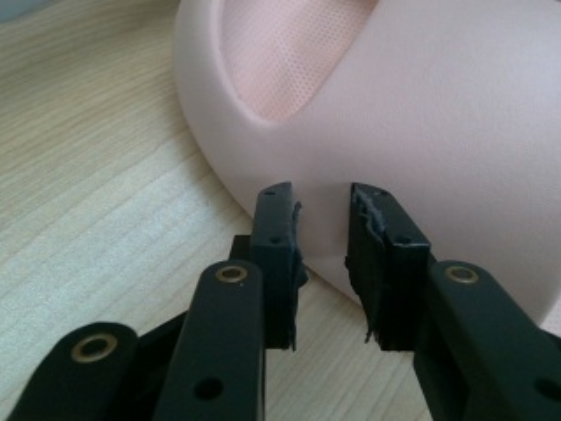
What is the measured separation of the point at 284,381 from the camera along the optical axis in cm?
12.4

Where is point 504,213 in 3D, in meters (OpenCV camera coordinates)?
(0.050, 0.001, 0.084)

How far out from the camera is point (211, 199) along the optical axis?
0.137 meters

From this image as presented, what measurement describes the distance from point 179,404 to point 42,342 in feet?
0.282

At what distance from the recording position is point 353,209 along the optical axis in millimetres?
93

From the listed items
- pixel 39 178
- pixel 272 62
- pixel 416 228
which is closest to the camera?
pixel 416 228

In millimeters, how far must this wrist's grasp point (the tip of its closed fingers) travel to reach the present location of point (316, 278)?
33

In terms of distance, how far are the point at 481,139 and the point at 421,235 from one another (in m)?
0.027

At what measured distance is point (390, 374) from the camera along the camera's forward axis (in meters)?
0.134

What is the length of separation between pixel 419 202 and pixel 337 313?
0.062 m

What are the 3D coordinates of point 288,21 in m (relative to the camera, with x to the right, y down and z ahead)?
(0.003, -0.074, 0.148)

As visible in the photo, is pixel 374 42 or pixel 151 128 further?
pixel 151 128

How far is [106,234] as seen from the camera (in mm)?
124

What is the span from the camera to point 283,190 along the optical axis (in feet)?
0.313

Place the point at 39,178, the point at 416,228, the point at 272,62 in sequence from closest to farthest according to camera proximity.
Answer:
the point at 416,228 → the point at 39,178 → the point at 272,62

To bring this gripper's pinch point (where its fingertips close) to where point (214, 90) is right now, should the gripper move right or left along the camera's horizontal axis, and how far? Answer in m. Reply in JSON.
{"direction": "left", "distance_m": 0.030}

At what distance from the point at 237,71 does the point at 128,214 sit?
0.062m

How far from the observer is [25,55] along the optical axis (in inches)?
5.33

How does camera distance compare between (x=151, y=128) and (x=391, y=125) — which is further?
(x=151, y=128)

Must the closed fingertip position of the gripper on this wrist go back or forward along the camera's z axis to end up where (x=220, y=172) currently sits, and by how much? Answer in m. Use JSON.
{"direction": "forward", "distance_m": 0.019}

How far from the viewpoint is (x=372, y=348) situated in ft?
0.445

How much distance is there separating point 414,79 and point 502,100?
1.9cm

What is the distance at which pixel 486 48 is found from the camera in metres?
0.085

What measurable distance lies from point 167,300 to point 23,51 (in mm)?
103

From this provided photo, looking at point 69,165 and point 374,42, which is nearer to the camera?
point 374,42

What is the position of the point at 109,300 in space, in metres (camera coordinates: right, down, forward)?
(-0.053, 0.028, 0.118)

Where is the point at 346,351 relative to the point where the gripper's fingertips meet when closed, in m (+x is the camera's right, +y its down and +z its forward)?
(0.012, 0.047, 0.021)
